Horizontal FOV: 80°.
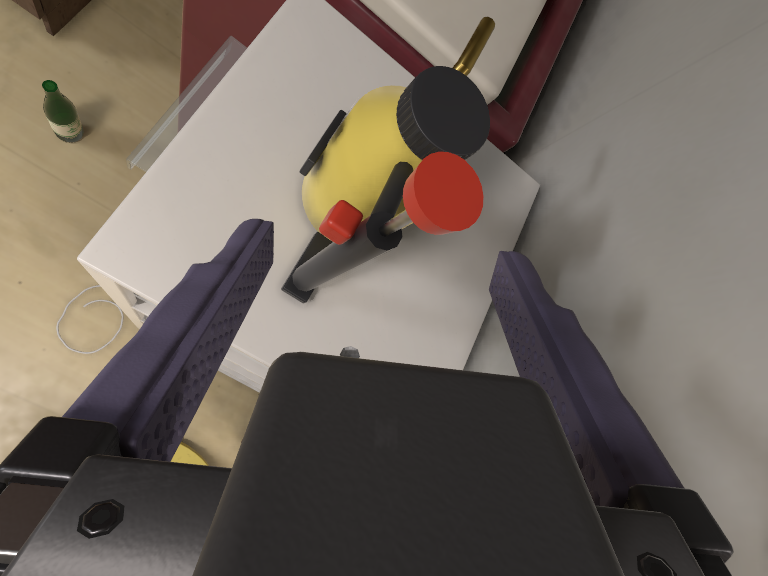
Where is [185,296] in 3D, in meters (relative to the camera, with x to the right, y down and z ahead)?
(-0.049, 0.002, 0.113)

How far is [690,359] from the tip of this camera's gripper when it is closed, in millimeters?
263

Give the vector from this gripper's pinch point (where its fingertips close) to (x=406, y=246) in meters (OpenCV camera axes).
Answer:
(0.026, -0.036, 0.359)

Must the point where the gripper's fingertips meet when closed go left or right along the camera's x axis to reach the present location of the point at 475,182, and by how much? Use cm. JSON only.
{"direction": "right", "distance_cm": 4.6}

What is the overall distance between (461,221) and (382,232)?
73mm

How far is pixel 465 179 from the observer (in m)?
0.227

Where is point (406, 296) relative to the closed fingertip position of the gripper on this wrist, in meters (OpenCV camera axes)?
(0.025, 0.021, 0.349)

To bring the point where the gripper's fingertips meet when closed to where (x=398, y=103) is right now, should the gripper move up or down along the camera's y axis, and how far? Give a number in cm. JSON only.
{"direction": "up", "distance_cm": 12.0}

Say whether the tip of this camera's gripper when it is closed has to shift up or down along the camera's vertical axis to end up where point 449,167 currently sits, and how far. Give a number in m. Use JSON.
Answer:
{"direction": "up", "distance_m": 0.047}

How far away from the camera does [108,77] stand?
1.231 m

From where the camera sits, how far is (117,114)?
1.228 m

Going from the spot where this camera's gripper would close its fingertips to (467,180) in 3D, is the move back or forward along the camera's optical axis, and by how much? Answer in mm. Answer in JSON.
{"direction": "forward", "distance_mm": 59}

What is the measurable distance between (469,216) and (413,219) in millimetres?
28

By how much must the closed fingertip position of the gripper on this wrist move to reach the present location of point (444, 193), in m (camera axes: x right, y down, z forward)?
(0.029, -0.034, 0.052)

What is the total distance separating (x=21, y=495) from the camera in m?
0.063

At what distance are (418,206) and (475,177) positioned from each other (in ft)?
0.125

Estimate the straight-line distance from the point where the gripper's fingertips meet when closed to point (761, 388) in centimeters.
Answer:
25.2

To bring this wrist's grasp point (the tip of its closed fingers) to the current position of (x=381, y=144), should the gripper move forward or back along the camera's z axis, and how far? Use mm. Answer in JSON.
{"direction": "forward", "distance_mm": 172}

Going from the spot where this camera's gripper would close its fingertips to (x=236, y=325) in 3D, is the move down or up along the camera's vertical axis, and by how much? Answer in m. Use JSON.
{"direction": "down", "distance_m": 0.022}

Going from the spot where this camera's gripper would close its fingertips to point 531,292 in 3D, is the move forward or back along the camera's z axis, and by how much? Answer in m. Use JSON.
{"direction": "back", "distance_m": 0.029}
